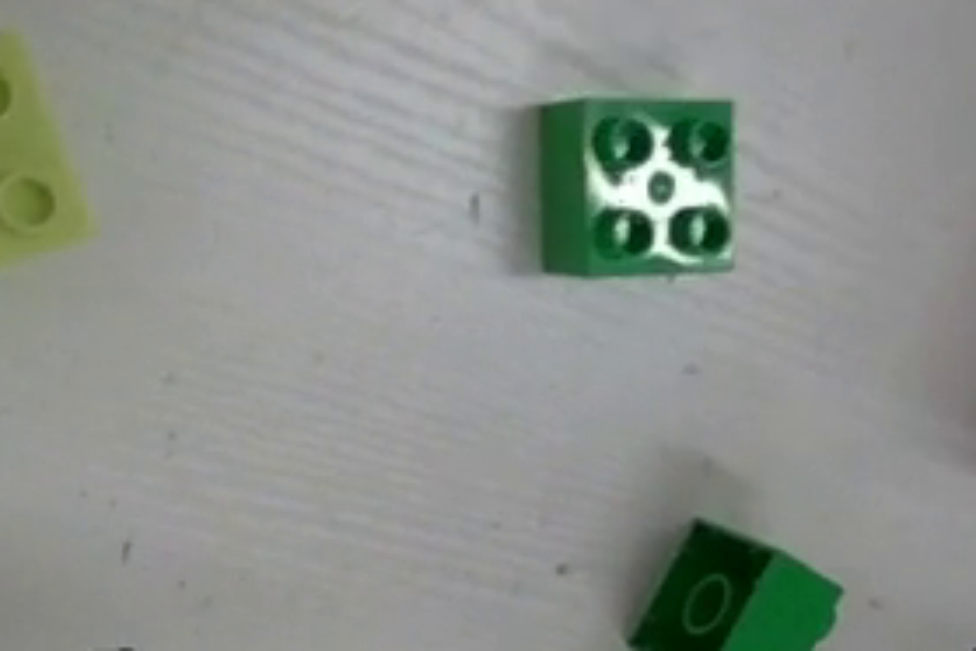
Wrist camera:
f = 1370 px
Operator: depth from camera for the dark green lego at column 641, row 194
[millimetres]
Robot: Roughly 247 millimetres.
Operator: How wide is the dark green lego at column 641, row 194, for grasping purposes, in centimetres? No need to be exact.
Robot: My estimate is 4 centimetres.
